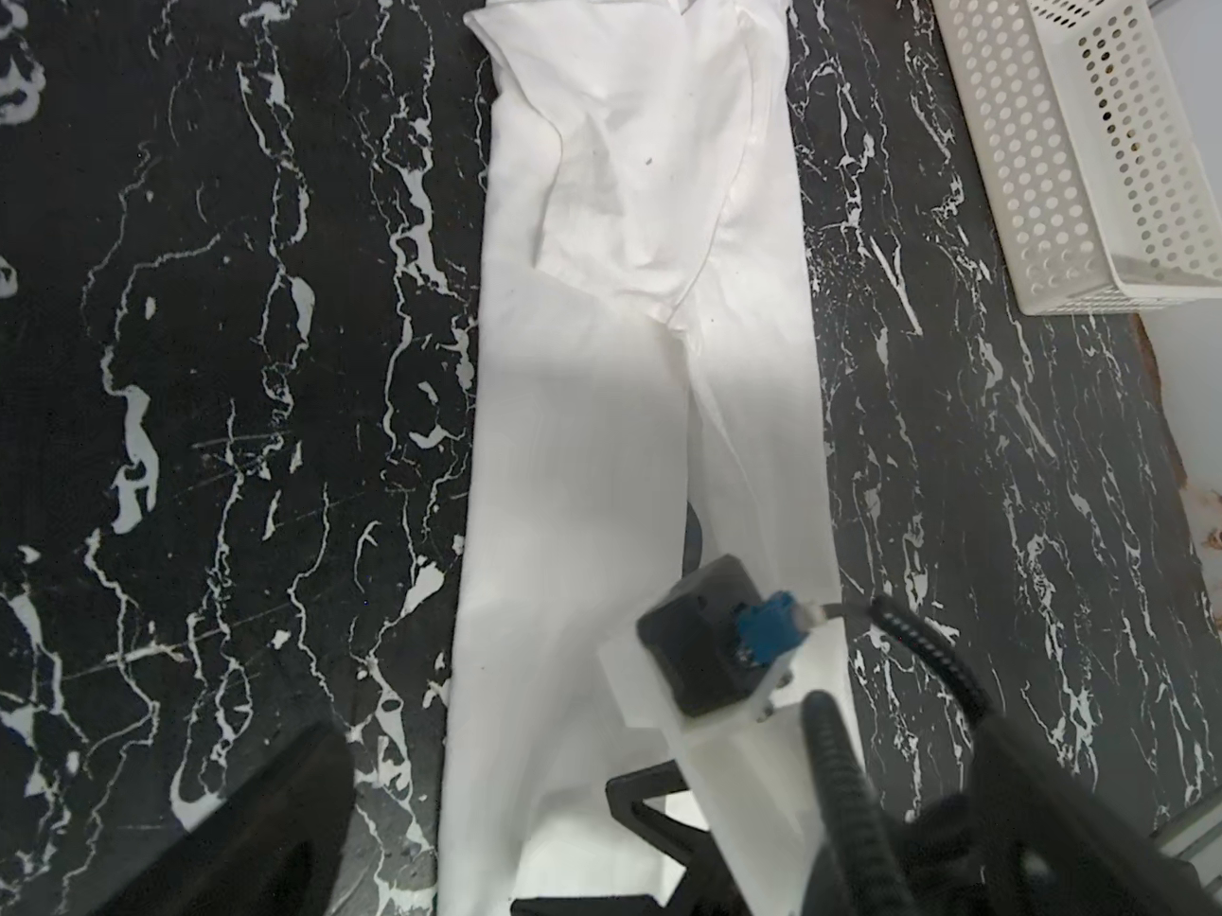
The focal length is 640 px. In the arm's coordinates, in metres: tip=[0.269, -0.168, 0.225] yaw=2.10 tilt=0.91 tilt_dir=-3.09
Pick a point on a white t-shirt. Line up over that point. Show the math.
White t-shirt: at (639, 164)
Going straight down, the gripper lands at: (412, 664)
Offset right in the image: about 0.100 m
Offset up in the image: about 0.262 m
Image right, in the arm's axes = (cos(yaw), sin(yaw)) = (cos(2.10), sin(2.10)) = (-0.505, 0.863)
Image up, in the arm's axes = (-sin(yaw), cos(yaw)) = (-0.863, -0.505)
Move = offset right * image right + offset up * image up = 0.100 * (-0.505, 0.863) + 0.262 * (-0.863, -0.505) = (-0.277, -0.046) m
New position = tip + move = (0.269, -0.168) + (-0.277, -0.046) = (-0.008, -0.214) m
Distance to move = sqrt((-0.277)^2 + (-0.046)^2) = 0.281 m
Lined up before moving (within 0.02 m)? 0.281 >= 0.02, so no
